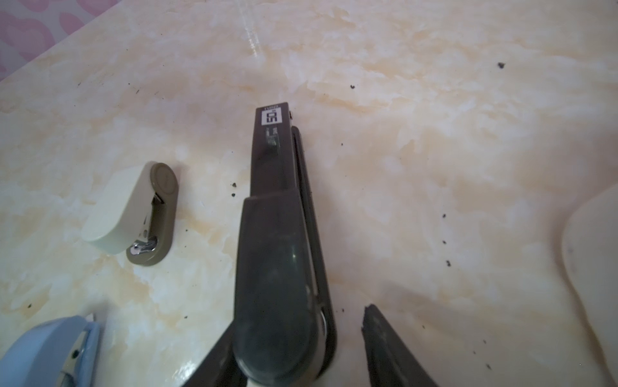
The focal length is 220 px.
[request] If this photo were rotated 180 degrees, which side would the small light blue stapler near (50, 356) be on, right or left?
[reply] right
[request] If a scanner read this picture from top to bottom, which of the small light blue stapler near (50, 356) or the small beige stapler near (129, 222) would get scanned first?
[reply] the small beige stapler
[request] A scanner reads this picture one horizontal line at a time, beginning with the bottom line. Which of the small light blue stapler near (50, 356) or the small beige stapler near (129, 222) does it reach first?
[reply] the small light blue stapler
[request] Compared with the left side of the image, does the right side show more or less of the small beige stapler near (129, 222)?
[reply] less
